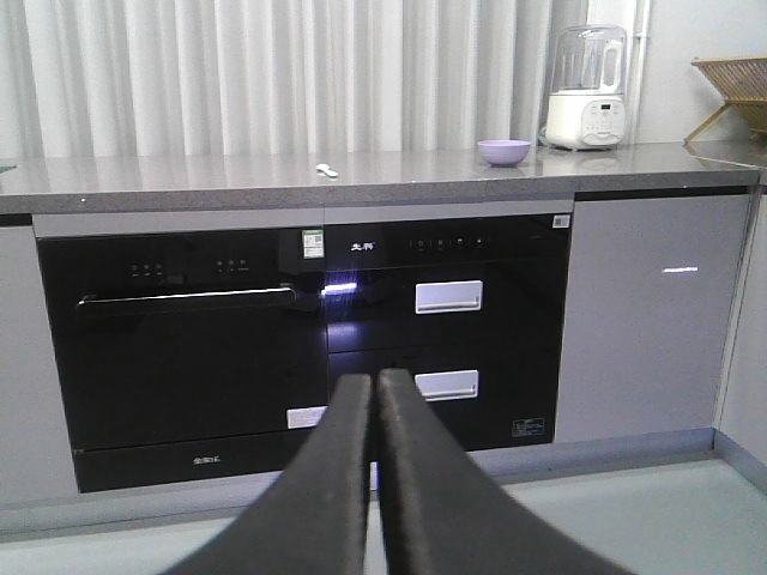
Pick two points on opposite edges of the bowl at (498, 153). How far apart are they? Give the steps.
Actual span: about 11.3 cm
Edge pixels: (481, 153), (527, 153)
Apparent span = 527 - 481 = 46 px
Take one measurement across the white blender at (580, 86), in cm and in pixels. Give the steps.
Actual span: about 21.9 cm
Edge pixels: (550, 86), (623, 88)
Apparent span = sqrt((623 - 550)^2 + (88 - 86)^2) = 73 px
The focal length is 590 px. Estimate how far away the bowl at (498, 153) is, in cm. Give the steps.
Depth = focal length * actual span / apparent span = 590 * 11.3 / 46 = 144.9 cm
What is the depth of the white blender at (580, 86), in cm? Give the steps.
Depth = focal length * actual span / apparent span = 590 * 21.9 / 73 = 177.0 cm
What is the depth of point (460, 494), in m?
0.076
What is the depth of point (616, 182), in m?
1.366
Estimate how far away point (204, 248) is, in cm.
126.5
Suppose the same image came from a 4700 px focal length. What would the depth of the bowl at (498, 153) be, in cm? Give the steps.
Depth = focal length * actual span / apparent span = 4700 * 11.3 / 46 = 1154.6 cm
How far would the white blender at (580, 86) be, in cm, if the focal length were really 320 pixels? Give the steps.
Depth = focal length * actual span / apparent span = 320 * 21.9 / 73 = 96.0 cm
